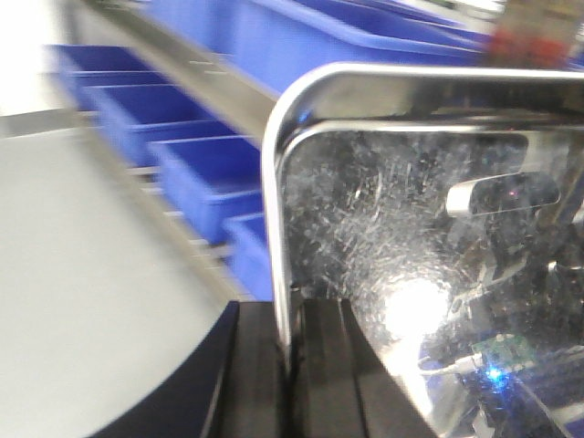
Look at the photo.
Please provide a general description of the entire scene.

A shiny, reflective object with a rounded corner occupies the right side of the view, with dark gripper parts at the bottom edge. Behind it, several blue bins are arranged in a diagonal row, out of focus. A plain, pale grey surface fills much of the left side.

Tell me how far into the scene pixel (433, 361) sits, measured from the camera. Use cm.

17.8 centimeters

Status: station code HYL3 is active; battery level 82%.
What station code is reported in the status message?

The station code is HYL3.

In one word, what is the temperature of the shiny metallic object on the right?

Unknown

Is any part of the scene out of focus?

Yes, the background is blurred.

